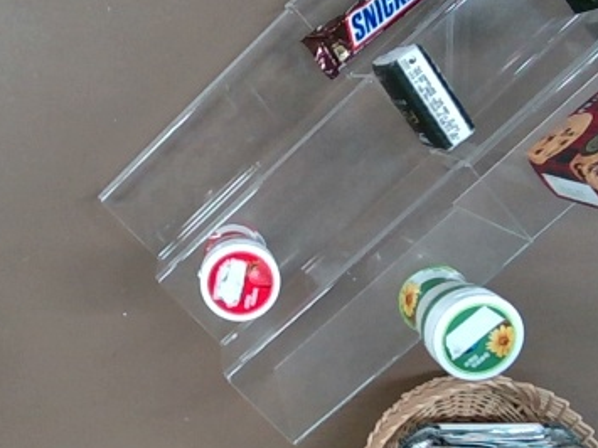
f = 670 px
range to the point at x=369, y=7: 493 millimetres
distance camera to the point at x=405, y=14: 527 millimetres
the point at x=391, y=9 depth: 497 millimetres
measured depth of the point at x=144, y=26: 558 millimetres
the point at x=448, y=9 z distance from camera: 577 millimetres
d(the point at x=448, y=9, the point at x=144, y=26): 252 millimetres
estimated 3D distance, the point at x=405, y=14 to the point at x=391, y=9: 33 millimetres
